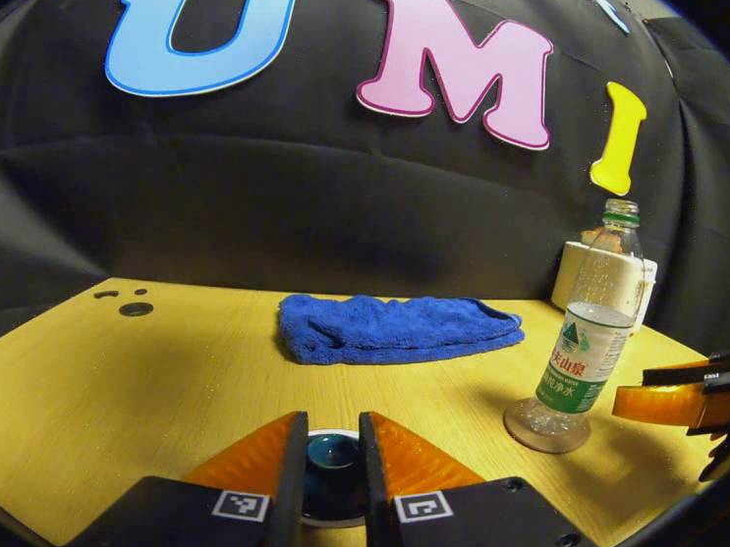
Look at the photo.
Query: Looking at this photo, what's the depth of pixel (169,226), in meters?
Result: The camera is 0.419 meters from pixel (169,226).
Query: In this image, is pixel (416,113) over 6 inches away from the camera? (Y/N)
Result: Y
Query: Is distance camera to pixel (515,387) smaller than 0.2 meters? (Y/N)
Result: N
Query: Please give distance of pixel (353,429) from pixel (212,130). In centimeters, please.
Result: I get 43.4 centimeters.
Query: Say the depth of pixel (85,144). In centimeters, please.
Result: 29.9 centimeters, roughly.
